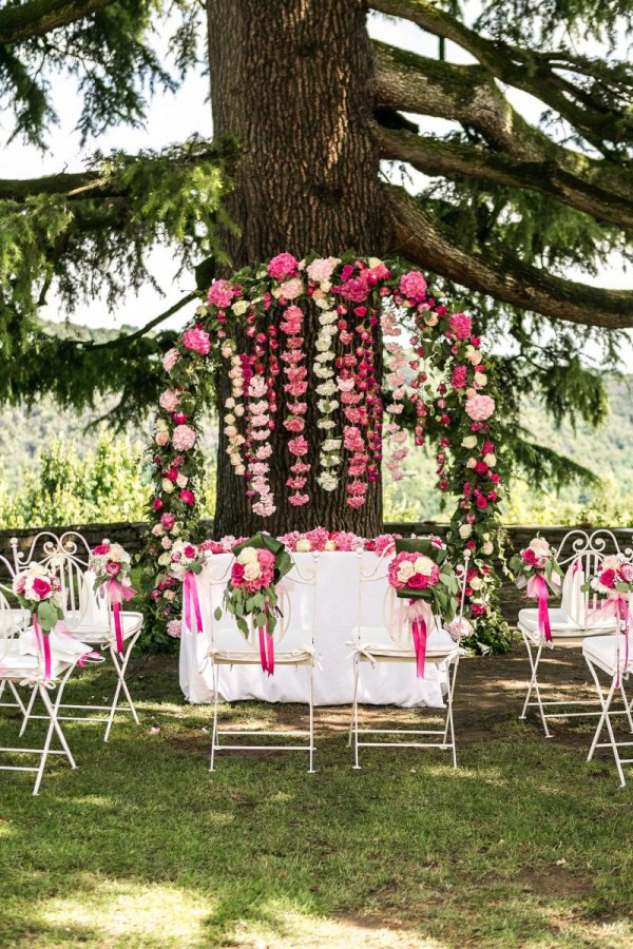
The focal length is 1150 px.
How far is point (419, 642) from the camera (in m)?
4.848
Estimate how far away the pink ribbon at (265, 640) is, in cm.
477.3
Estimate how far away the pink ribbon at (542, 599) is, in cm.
538.3
